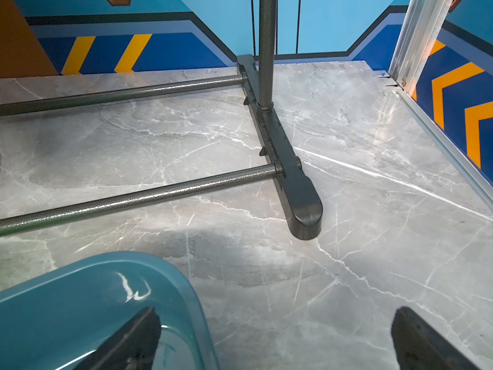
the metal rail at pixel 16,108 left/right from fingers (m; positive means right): -0.341
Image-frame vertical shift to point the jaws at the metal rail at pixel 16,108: up
